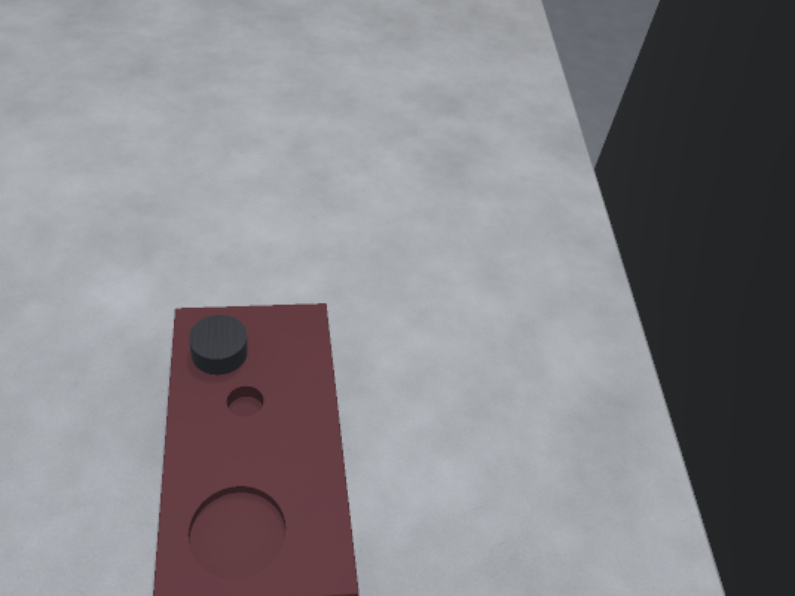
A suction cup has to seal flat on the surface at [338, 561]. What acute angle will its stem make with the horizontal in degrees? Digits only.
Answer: 90
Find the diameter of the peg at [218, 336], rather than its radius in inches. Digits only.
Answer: 1.1
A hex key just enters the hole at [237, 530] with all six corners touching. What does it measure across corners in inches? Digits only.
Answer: 1.5
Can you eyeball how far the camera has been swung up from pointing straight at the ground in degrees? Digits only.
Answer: 43
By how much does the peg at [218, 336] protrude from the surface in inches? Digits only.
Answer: 0.5
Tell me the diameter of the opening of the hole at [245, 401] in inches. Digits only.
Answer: 0.7
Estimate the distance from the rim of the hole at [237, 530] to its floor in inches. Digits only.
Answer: 0.2
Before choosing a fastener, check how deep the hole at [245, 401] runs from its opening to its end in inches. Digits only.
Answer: 0.3
